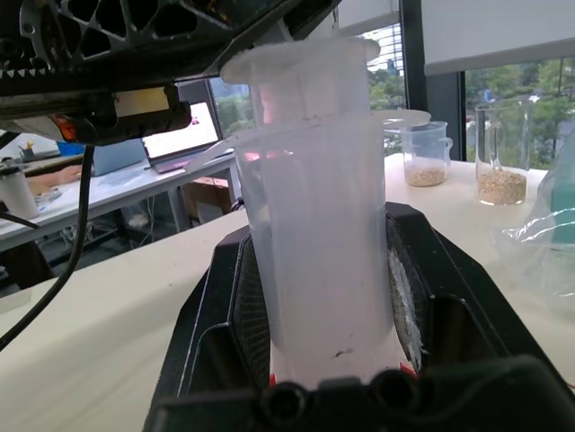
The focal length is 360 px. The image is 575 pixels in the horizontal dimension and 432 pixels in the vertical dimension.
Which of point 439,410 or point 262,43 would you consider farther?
point 262,43

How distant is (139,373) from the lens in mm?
270

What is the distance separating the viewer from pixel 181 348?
0.061 m

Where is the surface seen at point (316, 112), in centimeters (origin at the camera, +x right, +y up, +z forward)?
(0.7, 2.1, 7.2)

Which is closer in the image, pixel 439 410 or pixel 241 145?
pixel 439 410

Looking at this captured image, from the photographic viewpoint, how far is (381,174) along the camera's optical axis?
0.079 m

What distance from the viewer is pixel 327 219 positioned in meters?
0.075

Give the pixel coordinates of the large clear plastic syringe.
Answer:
(319, 225)

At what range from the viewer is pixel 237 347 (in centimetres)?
6.1

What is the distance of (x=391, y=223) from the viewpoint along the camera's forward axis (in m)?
0.079

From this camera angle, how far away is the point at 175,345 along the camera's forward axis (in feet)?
0.202

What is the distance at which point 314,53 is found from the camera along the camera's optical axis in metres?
0.069

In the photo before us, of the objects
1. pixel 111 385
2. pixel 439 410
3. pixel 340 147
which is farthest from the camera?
pixel 111 385

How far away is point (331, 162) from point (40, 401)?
29.5cm

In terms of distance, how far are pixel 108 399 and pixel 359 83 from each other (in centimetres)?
27.6

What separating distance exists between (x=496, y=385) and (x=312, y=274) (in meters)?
0.038

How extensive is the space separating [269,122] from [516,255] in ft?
1.036

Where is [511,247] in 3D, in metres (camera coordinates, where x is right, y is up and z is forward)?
(0.205, -0.029, 0.315)
